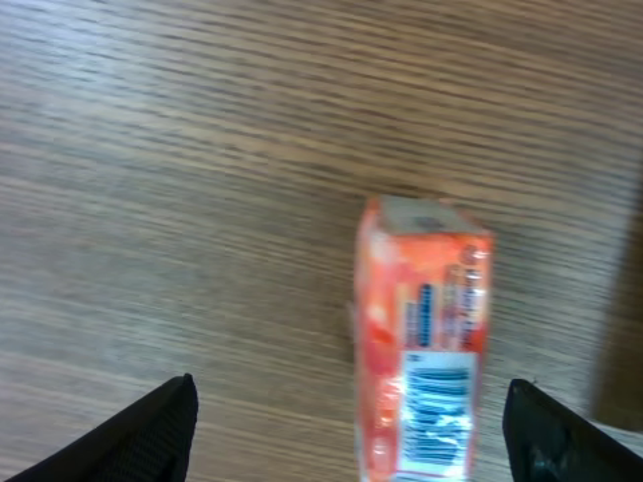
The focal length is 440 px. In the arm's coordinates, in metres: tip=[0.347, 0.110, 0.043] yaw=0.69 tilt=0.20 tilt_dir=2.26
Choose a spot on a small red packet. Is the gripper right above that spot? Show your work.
Small red packet: at (423, 247)
Where the gripper would land: (350, 305)
Offset right in the image ≈ 0.015 m
Offset up in the image ≈ 0.034 m
Image right, in the arm's axes = (cos(yaw), sin(yaw)) = (cos(0.69), sin(0.69)) = (0.771, 0.637)
Image up, in the arm's axes = (-sin(yaw), cos(yaw)) = (-0.637, 0.771)
Move = offset right × image right + offset up × image up = 0.015 × (0.771, 0.637) + 0.034 × (-0.637, 0.771) = (-0.010, 0.036) m
Target = tip + move = (0.347, 0.110) + (-0.010, 0.036) = (0.337, 0.146) m
Distance to move = √((-0.010)² + 0.036²) = 0.037 m
Lined up (within 0.02 m)? 0.037 ≥ 0.02, so no
